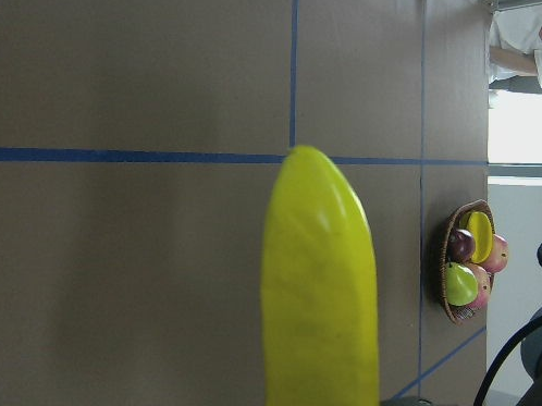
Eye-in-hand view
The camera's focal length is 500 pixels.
(1) distance from camera to the apple @ [462, 242], in inches?
Solution: 37.2 inches from the camera.
(2) how wide would u say the apple @ [462, 242] is
Give it in inches.
Solution: It measures about 2.0 inches.
